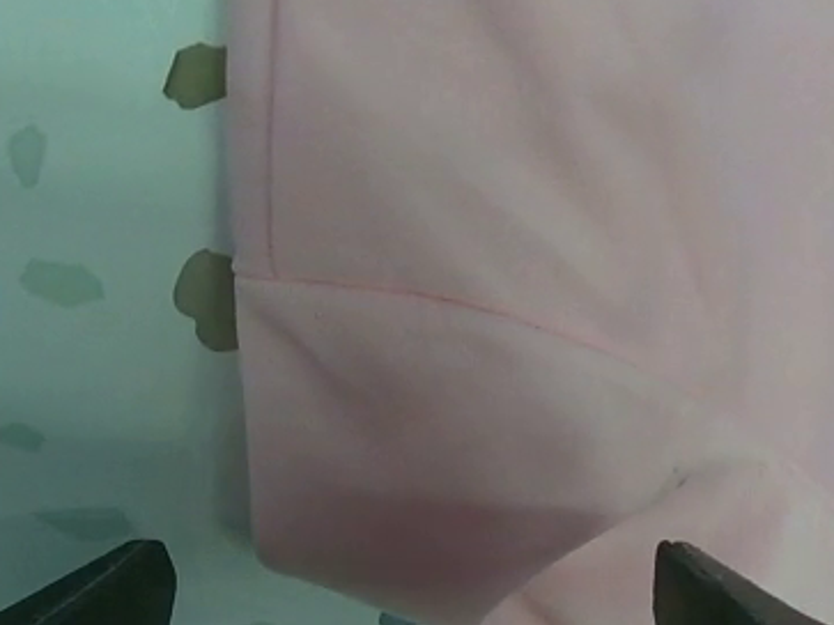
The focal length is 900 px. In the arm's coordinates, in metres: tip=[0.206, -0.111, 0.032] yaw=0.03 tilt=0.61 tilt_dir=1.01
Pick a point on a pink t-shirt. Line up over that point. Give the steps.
Pink t-shirt: pixel (711, 198)
Spot straight below the gripper: (372, 509)
Error right in the picture ≈ 0.073 m
Error up in the picture ≈ 0.053 m
Picture right, in the arm's axes = (cos(yaw), sin(yaw)) = (cos(0.03), sin(0.03)) = (1.000, 0.030)
Picture up, in the arm's axes = (-sin(yaw), cos(yaw)) = (-0.030, 1.000)
Move = error right · picture right + error up · picture up = 0.073 · (1.000, 0.030) + 0.053 · (-0.030, 1.000) = (0.071, 0.055) m
New position = tip + move = (0.206, -0.111) + (0.071, 0.055) = (0.277, -0.056) m
Length of the move = √(0.071² + 0.055²) = 0.090 m
Lined up to begin with (within 0.02 m)? 0.090 ≥ 0.02, so no
